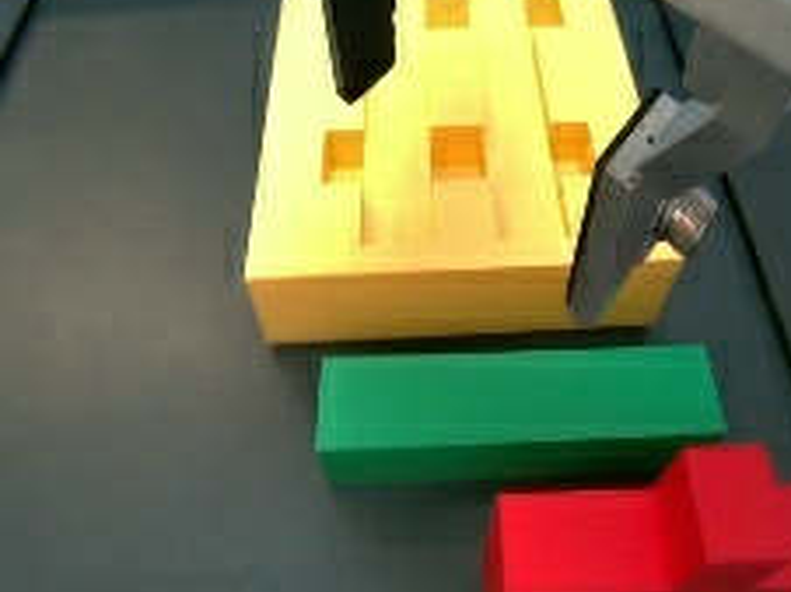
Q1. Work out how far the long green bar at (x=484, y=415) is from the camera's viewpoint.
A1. Looks like 265 mm.

